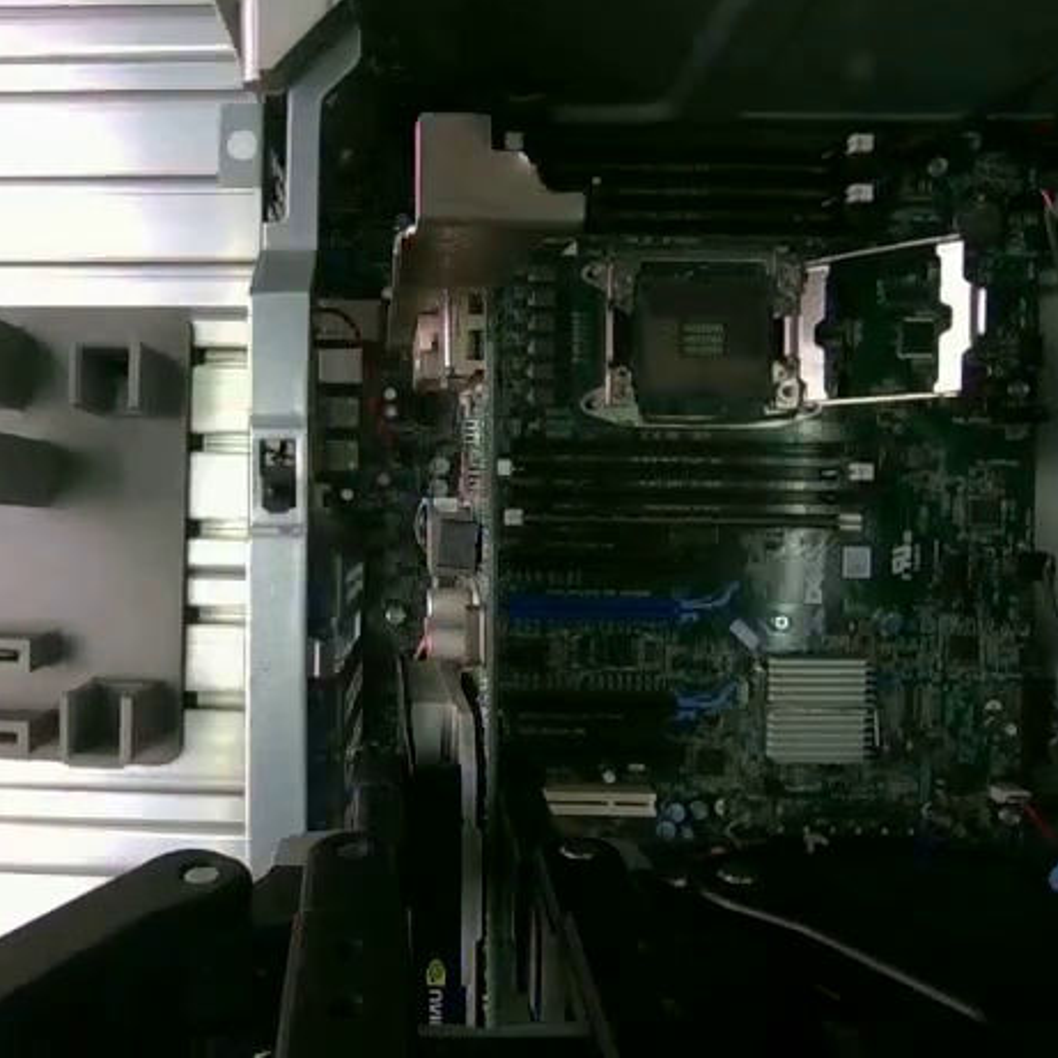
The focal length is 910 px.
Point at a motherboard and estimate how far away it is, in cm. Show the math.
Pixel: (758, 577)
Opposite edges: (756, 240), (765, 834)
Size in the image = sqrt((765 - 756)**2 + (834 - 240)**2) = 594 px
Physical size ~ 25.7 cm
Distance from the camera = focal length * physical size / size in the image = 910 * 25.7 / 594 = 39.4 cm
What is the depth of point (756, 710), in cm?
38.9
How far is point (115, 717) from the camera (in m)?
0.401
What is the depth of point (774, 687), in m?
0.385
